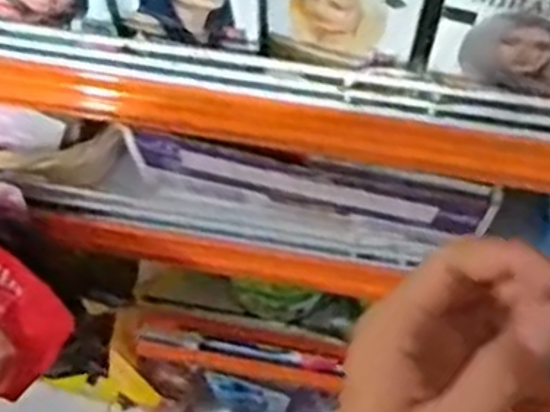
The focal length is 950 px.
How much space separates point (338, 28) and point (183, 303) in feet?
1.956

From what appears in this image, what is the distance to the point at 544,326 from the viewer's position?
0.349 m

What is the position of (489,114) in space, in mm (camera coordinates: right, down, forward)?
(94, -41, 419)

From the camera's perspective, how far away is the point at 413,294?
372 mm

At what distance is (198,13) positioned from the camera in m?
0.408

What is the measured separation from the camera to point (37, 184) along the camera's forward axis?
610mm

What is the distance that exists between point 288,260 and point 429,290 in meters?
0.276

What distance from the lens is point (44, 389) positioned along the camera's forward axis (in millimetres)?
1472

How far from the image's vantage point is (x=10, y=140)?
600mm

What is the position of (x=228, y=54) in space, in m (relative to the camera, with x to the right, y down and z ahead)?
(-0.021, -0.070, 0.430)

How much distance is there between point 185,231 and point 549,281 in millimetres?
328

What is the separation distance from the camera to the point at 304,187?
563 mm

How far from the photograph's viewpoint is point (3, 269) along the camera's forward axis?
0.603 m

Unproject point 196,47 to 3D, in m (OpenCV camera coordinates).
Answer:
(-0.036, -0.073, 0.430)

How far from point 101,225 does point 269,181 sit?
0.142 m

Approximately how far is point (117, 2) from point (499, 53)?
165mm

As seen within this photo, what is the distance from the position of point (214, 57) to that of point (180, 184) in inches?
8.51

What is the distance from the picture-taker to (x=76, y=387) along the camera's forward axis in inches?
57.97
